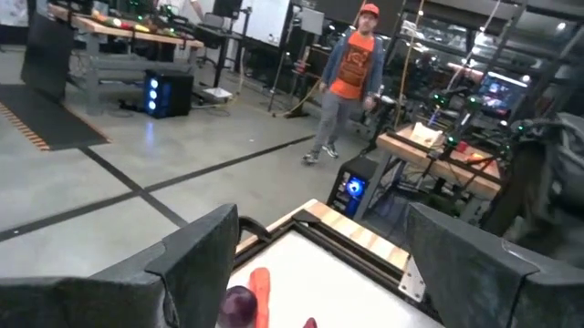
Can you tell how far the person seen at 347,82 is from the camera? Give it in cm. ~289.6 cm
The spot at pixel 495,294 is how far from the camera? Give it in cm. ~6.5 cm
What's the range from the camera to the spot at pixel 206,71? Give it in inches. ~204.7 in
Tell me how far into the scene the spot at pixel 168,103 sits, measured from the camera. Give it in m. ~3.366 m
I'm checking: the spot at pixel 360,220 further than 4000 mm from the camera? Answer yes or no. no
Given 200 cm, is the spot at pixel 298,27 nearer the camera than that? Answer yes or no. no
